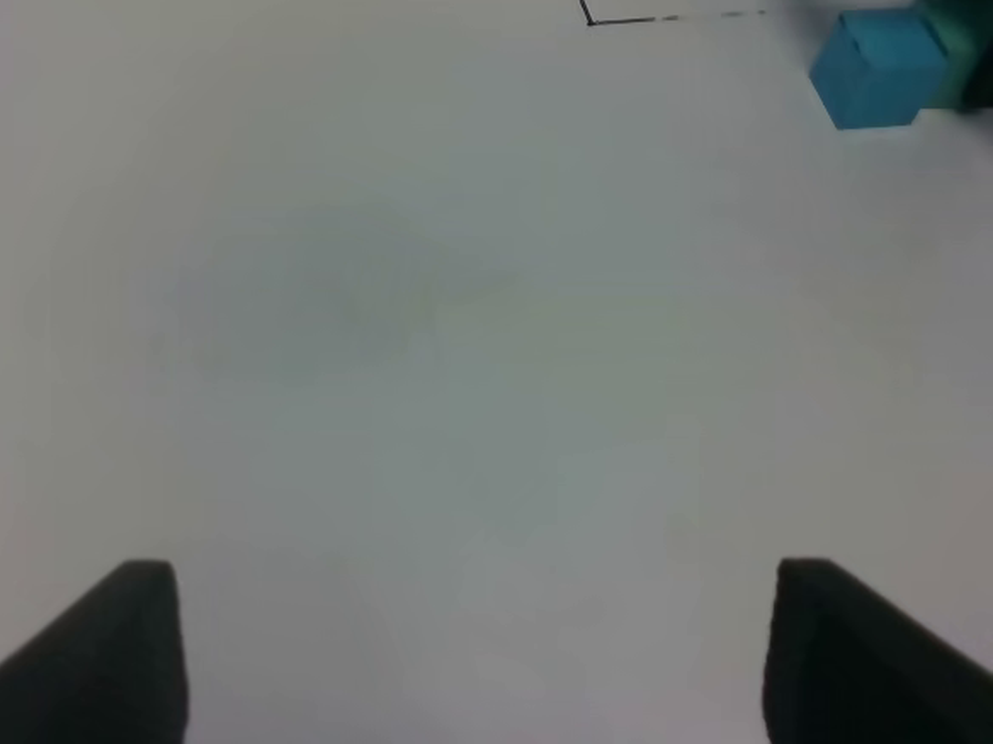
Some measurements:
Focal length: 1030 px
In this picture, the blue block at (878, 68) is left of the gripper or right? Right.
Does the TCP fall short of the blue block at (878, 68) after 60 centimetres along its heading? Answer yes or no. No.
